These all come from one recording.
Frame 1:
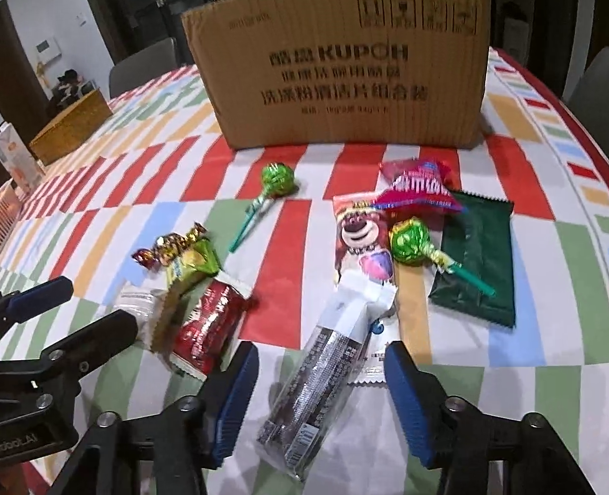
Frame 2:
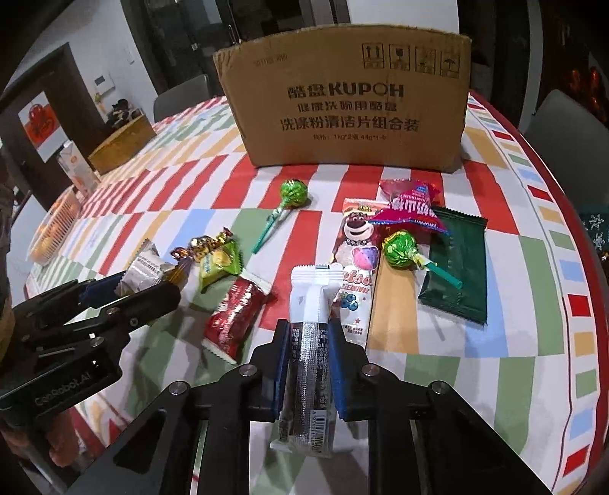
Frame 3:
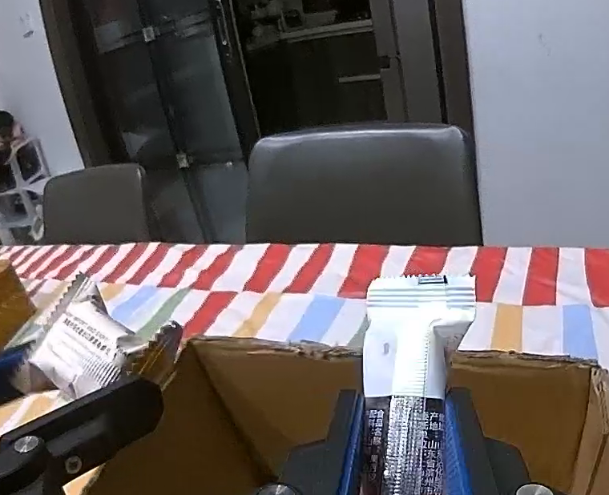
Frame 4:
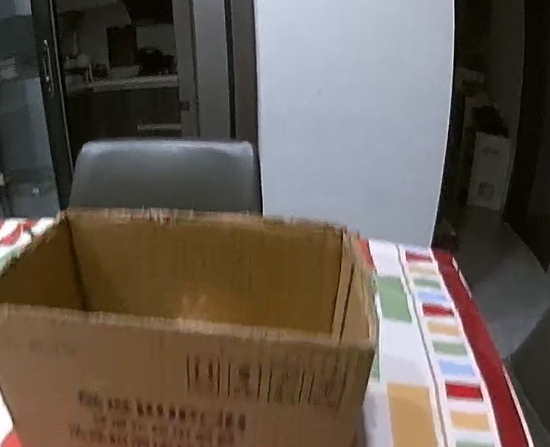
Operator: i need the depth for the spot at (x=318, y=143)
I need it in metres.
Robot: Estimated at 1.424 m.
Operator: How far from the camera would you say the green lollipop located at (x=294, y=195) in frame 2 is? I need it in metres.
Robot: Roughly 0.199 m from the viewpoint.
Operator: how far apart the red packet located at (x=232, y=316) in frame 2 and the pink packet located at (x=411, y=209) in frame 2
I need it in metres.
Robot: Just about 0.140 m.
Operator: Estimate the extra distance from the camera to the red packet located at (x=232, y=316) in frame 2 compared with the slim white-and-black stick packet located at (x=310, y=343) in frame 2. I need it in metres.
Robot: Estimated 0.041 m.
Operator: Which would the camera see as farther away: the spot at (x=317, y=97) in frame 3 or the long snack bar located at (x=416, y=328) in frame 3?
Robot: The spot at (x=317, y=97) in frame 3 lies farther out.
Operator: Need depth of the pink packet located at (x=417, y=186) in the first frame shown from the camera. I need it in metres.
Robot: Maybe 0.161 m.
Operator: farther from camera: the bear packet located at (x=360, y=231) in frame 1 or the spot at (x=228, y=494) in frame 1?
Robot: It would be the bear packet located at (x=360, y=231) in frame 1.
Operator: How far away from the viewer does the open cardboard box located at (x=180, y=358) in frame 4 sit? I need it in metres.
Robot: It's roughly 0.220 m from the lens.
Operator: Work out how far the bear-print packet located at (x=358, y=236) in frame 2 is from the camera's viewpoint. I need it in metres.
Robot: Looks like 0.168 m.
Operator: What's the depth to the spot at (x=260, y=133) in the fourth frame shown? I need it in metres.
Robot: 1.431 m from the camera.
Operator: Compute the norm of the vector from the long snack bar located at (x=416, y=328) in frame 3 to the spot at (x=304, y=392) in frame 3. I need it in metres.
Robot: My estimate is 0.172 m.
